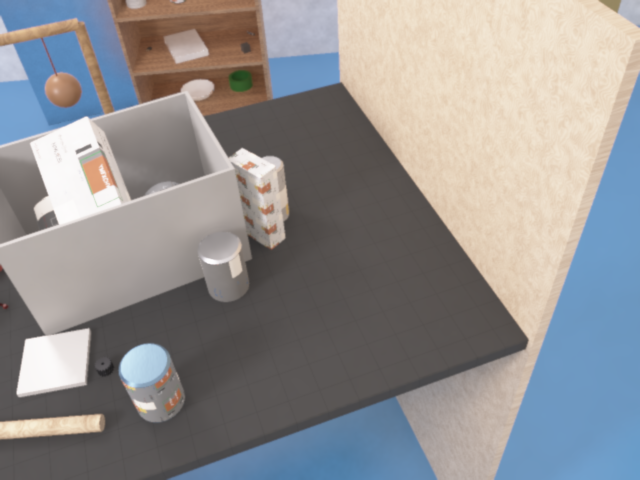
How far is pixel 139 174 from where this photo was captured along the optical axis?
4.136 ft

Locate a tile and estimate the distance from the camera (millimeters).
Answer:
[54, 362], 1037 millimeters

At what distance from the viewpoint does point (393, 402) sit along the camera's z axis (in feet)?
6.433

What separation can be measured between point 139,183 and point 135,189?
0.016 m

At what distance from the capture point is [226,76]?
9.365 ft

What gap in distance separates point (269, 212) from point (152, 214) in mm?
217

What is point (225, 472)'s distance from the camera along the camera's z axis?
1.834 metres

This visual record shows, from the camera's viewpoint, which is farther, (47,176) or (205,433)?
(47,176)

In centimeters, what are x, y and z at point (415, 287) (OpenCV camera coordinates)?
(16.9, 8.4, 111.9)

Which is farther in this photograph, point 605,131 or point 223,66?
point 223,66

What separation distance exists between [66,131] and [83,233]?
0.190 meters

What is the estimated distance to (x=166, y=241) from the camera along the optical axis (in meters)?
1.065

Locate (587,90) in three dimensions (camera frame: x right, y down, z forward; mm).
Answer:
(307, -172, 726)

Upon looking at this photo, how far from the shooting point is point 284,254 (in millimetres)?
1190

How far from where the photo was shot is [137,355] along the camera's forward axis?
3.011 ft

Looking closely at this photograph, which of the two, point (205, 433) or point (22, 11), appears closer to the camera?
point (205, 433)

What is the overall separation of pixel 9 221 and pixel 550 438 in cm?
155.8

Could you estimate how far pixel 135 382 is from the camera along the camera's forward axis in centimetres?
88.7
